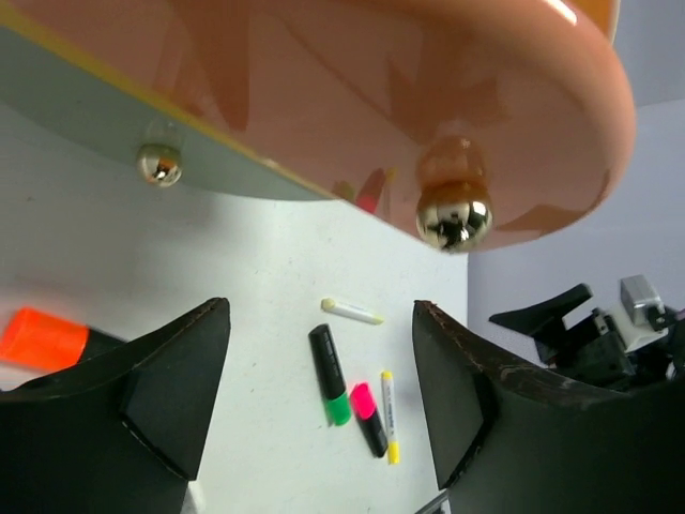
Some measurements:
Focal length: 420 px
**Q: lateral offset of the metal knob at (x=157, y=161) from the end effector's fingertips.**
For the metal knob at (x=157, y=161): 3.3 in to the left.

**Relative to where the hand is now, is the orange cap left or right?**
I'm going with left.

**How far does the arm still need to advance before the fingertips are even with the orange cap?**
Looks like 0.7 in.

